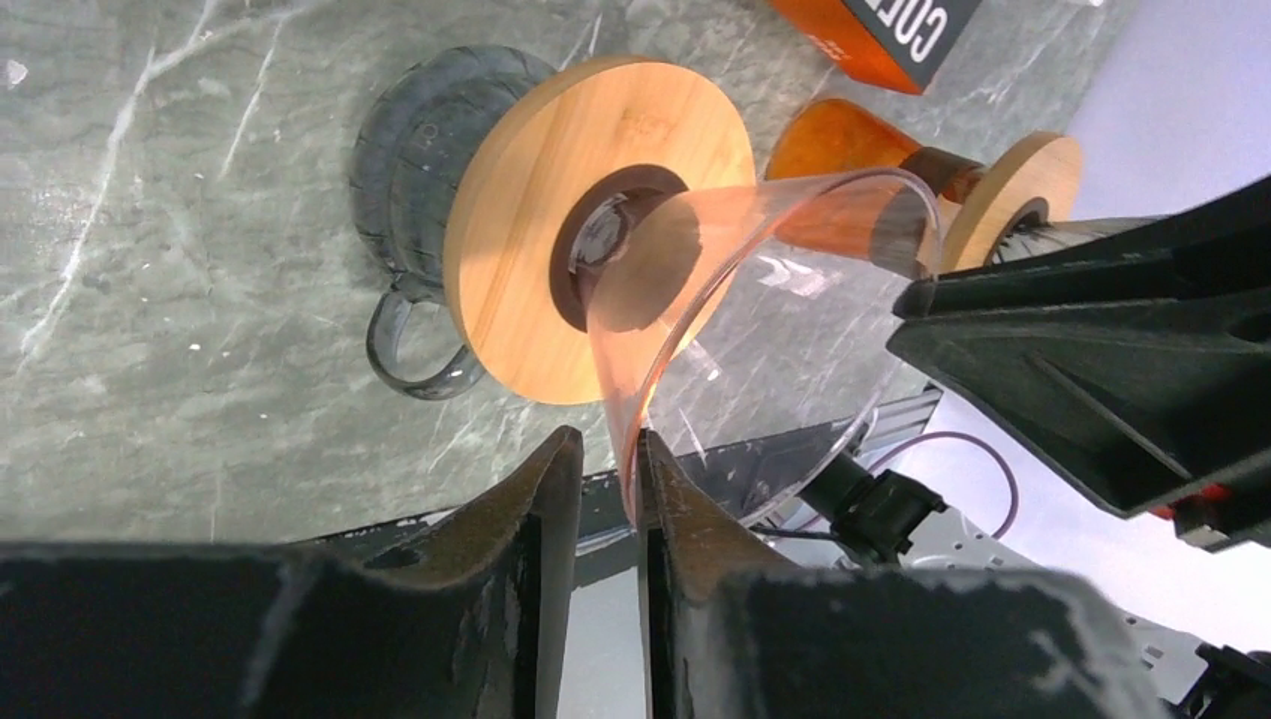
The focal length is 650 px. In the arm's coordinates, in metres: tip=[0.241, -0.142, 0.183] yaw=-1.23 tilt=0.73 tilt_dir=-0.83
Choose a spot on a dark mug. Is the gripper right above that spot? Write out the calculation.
Dark mug: pixel (397, 158)
Where the gripper would land: (470, 318)
Gap right in the image ≈ 0.014 m, after correcting for the viewing angle (in raw pixels, the point is left of the landing spot)
Gap up in the image ≈ 0.025 m
Image right, in the arm's axes = (cos(yaw), sin(yaw)) = (cos(-1.23), sin(-1.23)) = (0.334, -0.942)
Image up, in the arm's axes = (-sin(yaw), cos(yaw)) = (0.942, 0.334)
Move = gap right · image right + gap up · image up = 0.014 · (0.334, -0.942) + 0.025 · (0.942, 0.334) = (0.028, -0.005) m
New position = tip + move = (0.241, -0.142) + (0.028, -0.005) = (0.269, -0.147) m
Distance to move = √(0.028² + (-0.005)²) = 0.028 m
Lined up (within 0.02 m)? 0.028 ≥ 0.02, so no
